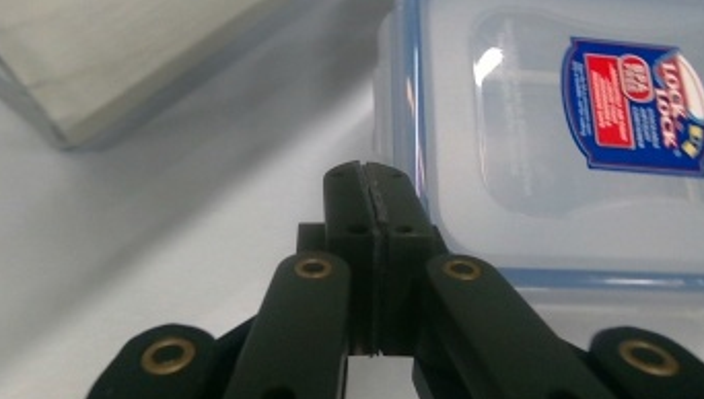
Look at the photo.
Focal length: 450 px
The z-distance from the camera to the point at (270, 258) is 141 mm.
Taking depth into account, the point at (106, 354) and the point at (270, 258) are 55 mm apart.
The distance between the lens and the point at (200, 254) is 138 mm.
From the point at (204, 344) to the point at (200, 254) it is 80 mm.
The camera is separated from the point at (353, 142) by 155 mm.
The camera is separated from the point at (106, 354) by 125 mm.
